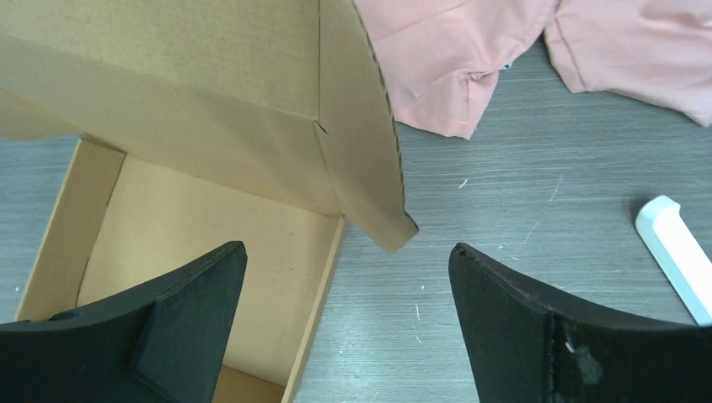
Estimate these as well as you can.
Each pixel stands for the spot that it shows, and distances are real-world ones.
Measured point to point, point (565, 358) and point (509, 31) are 358 mm apart.
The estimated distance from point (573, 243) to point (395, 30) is 280 mm.
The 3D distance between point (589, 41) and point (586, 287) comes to 243 mm.
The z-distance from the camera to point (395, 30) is 374 mm.
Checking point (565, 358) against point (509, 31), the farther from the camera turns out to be point (509, 31).
